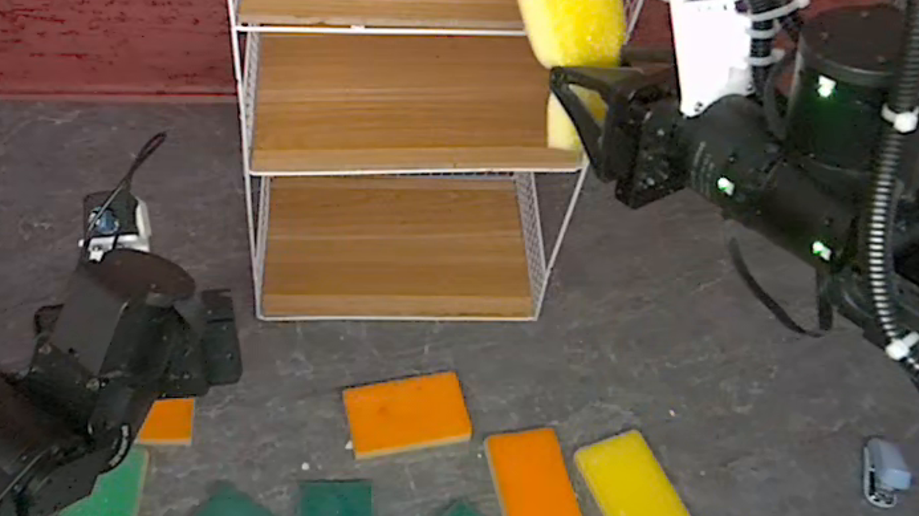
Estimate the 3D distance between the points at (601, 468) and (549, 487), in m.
0.06
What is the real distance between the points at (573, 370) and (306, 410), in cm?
28.0
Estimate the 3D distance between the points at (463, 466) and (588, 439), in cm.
12.8
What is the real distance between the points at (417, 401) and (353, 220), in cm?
24.2
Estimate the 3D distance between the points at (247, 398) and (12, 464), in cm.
50.9
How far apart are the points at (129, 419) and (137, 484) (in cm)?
39.1
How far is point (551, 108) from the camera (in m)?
0.60
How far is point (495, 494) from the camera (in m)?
0.91
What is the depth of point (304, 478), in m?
0.93
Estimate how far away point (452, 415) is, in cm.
94.6
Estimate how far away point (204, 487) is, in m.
0.92
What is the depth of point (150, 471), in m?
0.93
